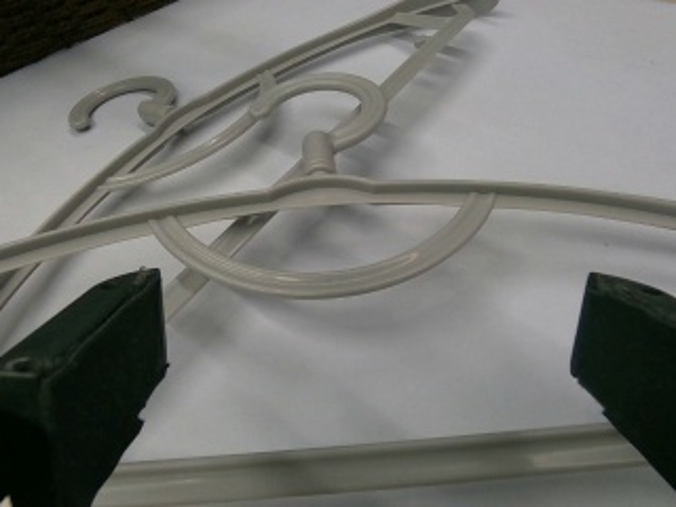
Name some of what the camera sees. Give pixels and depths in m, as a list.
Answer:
- curved shoulder (330,191): 0.171 m

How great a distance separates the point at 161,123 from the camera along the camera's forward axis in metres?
0.245

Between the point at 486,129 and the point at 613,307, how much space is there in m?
0.182

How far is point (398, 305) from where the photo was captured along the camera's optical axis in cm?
17.3

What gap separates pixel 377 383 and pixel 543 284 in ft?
0.246

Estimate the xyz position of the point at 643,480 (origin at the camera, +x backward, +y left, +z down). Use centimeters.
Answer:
(-12.2, -8.0, 6.0)

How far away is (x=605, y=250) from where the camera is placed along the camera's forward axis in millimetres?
183

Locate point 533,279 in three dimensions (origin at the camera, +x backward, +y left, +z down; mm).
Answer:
(-177, -74, 10)

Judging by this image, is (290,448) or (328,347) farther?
(328,347)

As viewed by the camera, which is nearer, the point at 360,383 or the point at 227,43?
the point at 360,383

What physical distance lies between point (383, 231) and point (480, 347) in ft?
0.211

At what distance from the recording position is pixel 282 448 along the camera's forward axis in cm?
14.1

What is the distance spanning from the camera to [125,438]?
7.4cm

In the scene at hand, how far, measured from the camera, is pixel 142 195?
22.6 centimetres

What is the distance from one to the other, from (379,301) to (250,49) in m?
0.234

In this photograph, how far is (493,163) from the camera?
222 millimetres

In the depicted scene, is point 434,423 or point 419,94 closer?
point 434,423

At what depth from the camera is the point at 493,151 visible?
0.751 feet
